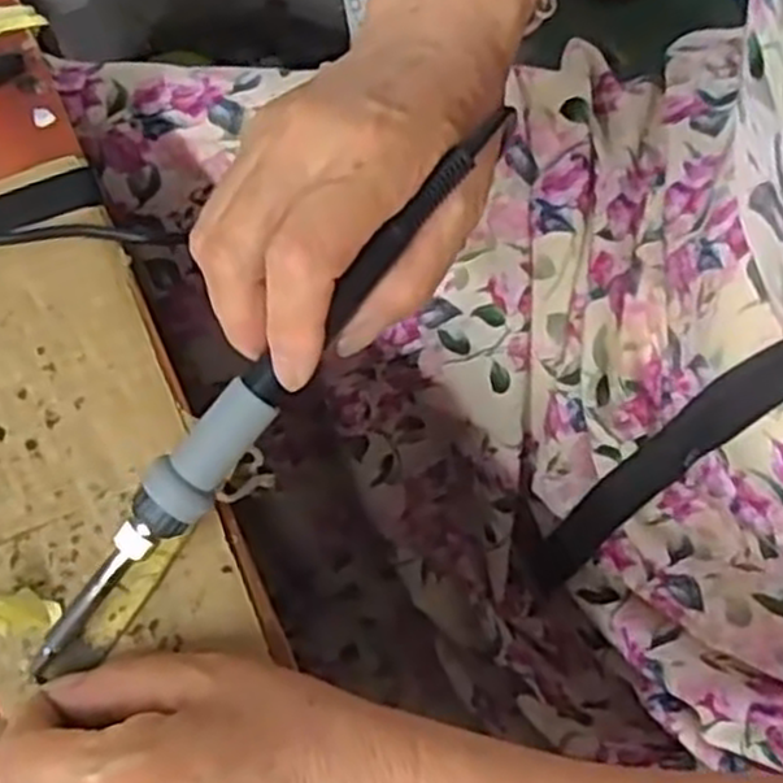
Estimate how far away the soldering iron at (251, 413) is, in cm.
29.6
